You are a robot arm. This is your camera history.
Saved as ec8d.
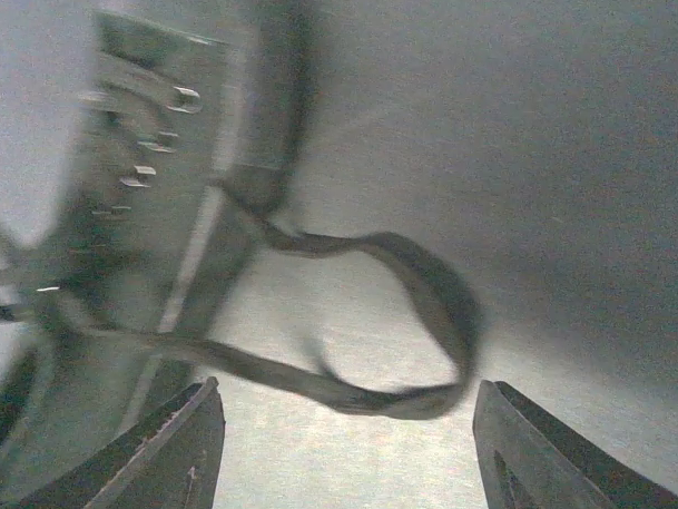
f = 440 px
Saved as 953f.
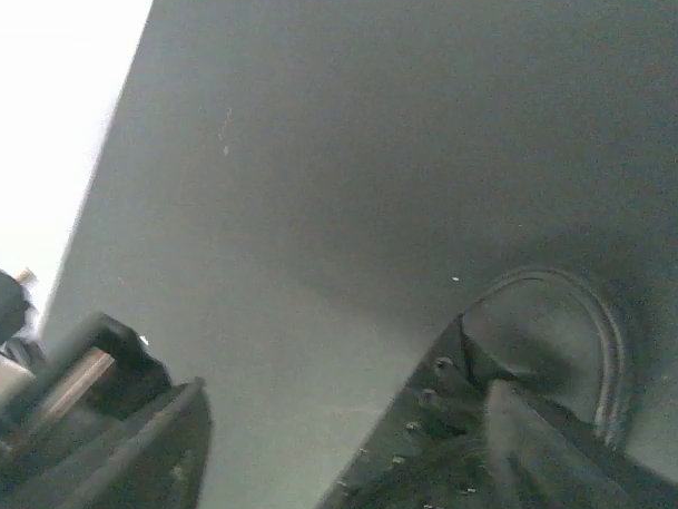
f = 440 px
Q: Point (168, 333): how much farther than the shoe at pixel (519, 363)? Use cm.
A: 23.0
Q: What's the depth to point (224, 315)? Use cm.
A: 36.3
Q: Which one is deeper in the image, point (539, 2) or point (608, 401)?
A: point (539, 2)
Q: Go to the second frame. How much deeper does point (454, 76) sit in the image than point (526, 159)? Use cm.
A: 3.7
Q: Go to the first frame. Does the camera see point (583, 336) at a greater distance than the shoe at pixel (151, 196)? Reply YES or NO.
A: NO
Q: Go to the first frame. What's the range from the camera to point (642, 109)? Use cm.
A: 12.8
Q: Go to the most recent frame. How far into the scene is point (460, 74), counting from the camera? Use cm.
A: 27.3
